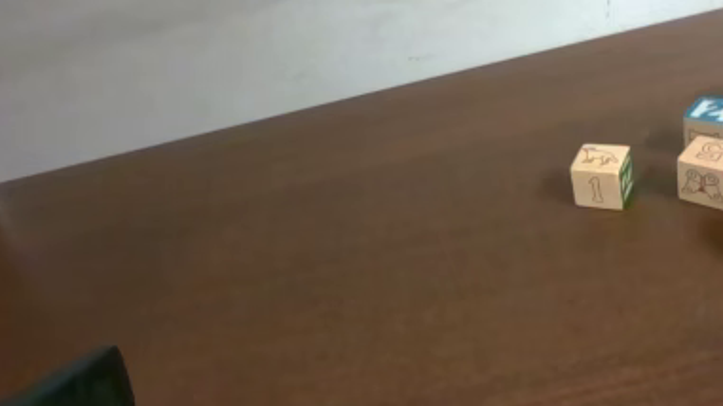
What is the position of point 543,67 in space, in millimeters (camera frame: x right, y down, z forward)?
(173, -129, 562)

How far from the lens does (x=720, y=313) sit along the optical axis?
286 mm

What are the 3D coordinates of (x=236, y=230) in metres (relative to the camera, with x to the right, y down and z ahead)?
(-0.095, 0.020, 0.496)

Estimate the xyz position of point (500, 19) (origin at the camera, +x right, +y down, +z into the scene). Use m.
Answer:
(0.135, -0.179, 0.580)

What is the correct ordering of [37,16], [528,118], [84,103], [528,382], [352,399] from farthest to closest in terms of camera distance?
[84,103] → [37,16] → [528,118] → [352,399] → [528,382]

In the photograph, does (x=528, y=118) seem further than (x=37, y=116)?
No

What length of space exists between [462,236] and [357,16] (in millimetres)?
285

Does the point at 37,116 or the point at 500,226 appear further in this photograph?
the point at 37,116

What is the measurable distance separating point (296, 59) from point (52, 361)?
1.106 feet

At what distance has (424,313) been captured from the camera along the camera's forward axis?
35.5cm

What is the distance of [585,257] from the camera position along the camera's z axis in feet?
1.140

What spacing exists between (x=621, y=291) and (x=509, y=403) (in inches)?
3.49

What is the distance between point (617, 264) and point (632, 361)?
0.068m

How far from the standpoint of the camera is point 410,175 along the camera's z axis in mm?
481

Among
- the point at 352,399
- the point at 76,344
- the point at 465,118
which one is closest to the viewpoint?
the point at 352,399

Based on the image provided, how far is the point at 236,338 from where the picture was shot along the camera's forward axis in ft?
1.287

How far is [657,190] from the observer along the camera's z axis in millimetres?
372

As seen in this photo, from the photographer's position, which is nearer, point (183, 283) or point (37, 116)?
point (183, 283)

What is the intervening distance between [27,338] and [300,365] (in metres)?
0.225

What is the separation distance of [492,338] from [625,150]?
14.6 centimetres

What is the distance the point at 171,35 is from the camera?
617 mm

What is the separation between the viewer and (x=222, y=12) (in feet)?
1.964

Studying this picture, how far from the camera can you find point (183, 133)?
2.231 feet
